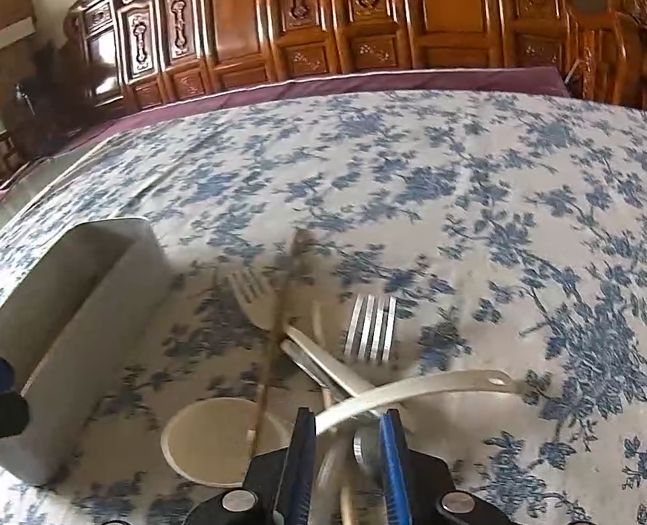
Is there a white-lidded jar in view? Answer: No
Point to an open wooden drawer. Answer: I don't see the open wooden drawer anywhere in the frame.
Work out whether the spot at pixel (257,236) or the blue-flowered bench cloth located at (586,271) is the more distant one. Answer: The spot at pixel (257,236)
